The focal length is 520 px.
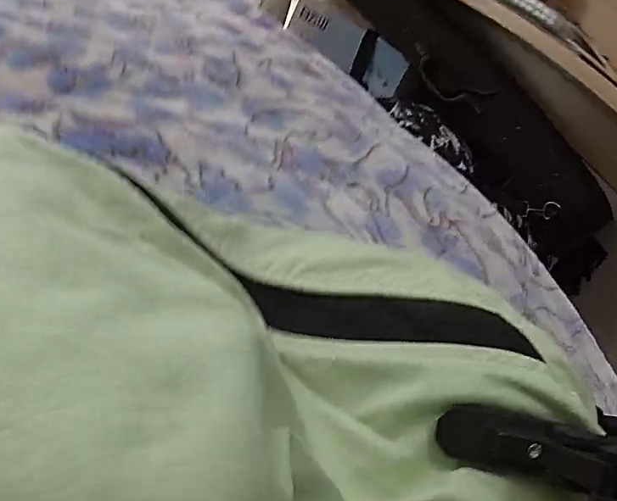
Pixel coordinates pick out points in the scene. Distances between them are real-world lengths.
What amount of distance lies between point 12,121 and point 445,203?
40.8 centimetres

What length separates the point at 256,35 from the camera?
2.345ft

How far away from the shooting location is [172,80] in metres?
0.502

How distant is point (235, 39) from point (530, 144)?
566mm

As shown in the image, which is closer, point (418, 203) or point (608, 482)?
point (608, 482)

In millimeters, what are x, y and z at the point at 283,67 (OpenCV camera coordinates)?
(-19, -232, 635)

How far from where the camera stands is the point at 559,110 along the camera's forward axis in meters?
1.008

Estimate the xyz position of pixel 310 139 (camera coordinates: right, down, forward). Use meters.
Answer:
(0.006, -0.113, 0.525)

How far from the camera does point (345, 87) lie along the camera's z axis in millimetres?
696

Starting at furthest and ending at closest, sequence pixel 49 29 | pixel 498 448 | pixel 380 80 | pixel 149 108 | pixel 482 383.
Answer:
1. pixel 380 80
2. pixel 49 29
3. pixel 149 108
4. pixel 482 383
5. pixel 498 448

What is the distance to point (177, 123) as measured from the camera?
17.06 inches

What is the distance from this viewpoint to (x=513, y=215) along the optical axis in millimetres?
923

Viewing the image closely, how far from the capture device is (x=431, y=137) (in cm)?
100.2

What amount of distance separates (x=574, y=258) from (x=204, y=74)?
2.759ft

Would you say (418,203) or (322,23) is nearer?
(418,203)

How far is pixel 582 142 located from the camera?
1.009 metres

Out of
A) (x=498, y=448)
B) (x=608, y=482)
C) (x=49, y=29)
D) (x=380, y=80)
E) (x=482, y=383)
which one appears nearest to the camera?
(x=608, y=482)

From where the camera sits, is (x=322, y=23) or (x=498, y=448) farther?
(x=322, y=23)

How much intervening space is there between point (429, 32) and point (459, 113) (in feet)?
0.571

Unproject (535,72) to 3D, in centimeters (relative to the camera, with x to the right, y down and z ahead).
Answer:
(49.6, -39.4, 99.9)

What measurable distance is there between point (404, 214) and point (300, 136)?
12.9 centimetres

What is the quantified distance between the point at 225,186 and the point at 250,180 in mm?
30

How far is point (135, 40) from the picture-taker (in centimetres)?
54.4
